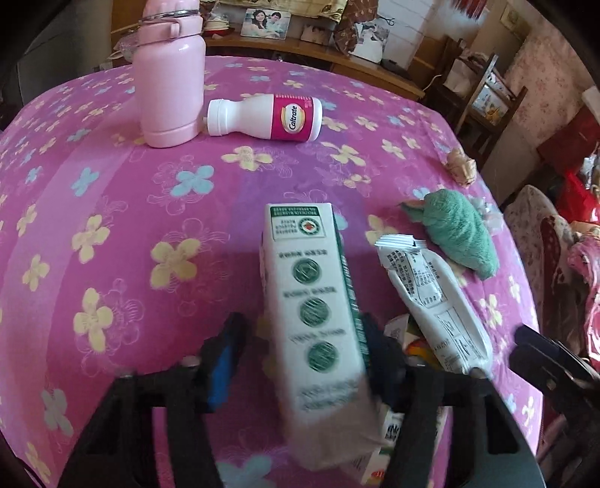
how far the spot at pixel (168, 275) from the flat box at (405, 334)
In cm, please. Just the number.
14.6
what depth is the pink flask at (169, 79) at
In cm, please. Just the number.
12.2
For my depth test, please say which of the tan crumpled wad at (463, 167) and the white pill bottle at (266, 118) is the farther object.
tan crumpled wad
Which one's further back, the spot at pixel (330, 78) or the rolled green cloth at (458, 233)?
spot at pixel (330, 78)
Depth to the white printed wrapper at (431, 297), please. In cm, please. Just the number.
12.6
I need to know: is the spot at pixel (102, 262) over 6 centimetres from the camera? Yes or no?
yes
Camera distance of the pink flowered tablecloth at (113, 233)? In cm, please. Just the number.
12.9
